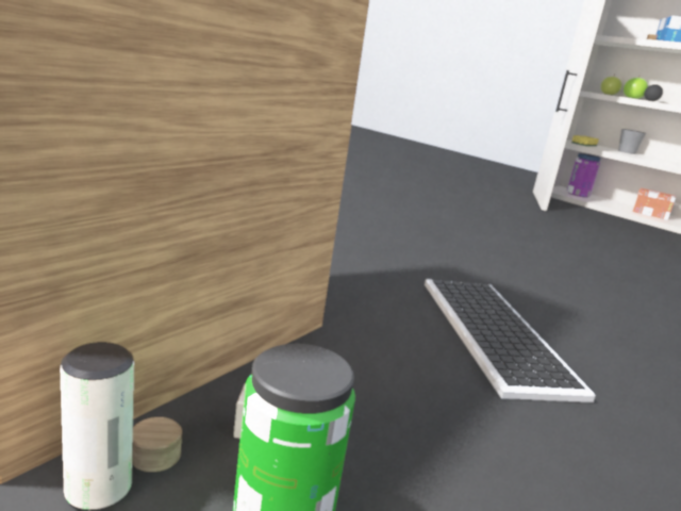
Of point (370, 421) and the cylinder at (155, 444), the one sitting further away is point (370, 421).
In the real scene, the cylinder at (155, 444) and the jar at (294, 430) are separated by 179 mm, point to point.
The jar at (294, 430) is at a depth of 403 mm.
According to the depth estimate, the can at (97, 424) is 435 mm from the camera.
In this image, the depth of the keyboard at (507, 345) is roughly 826 mm.
